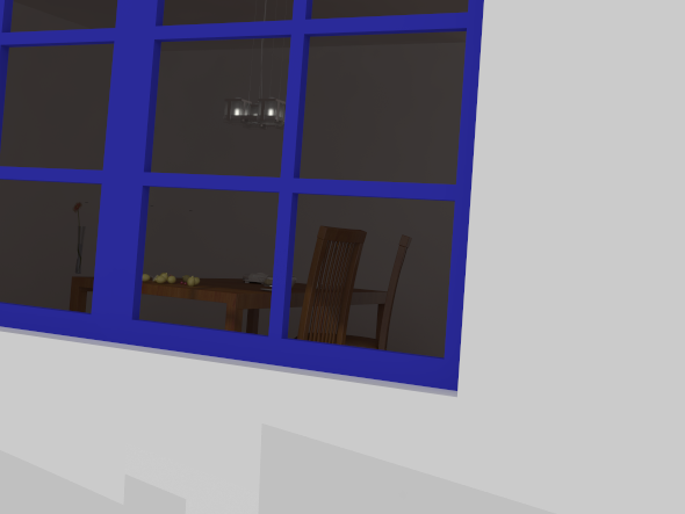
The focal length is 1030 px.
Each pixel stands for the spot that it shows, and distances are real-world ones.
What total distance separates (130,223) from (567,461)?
3.55 ft

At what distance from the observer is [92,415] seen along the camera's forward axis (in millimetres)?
2249

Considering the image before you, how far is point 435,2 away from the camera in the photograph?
625 centimetres

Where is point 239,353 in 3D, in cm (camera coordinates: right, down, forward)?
(-22, 21, 220)

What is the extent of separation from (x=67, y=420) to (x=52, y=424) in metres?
0.04

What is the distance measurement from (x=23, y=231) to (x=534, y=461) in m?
5.90

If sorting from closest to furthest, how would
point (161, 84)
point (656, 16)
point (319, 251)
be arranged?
point (656, 16) → point (319, 251) → point (161, 84)

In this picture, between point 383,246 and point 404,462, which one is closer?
point 404,462

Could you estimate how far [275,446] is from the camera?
6.77 ft

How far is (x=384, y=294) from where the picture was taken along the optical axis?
19.6ft

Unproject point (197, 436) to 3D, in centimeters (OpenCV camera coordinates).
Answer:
(-30, 37, 214)

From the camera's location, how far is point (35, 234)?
7248 millimetres

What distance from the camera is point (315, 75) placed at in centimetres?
783

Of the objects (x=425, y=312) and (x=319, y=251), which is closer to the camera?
(x=319, y=251)

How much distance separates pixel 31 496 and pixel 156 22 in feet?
3.66

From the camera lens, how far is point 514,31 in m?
1.89

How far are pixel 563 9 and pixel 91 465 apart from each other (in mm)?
1361

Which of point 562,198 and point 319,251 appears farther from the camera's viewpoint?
point 319,251

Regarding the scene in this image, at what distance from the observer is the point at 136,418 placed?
2.20 m

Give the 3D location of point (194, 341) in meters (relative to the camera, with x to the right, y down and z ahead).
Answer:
(-0.32, 0.19, 2.24)

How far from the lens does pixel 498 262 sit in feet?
6.20

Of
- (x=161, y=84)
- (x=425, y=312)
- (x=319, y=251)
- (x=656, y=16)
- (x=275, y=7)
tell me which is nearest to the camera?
(x=656, y=16)

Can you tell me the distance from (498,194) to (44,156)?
5.93 meters
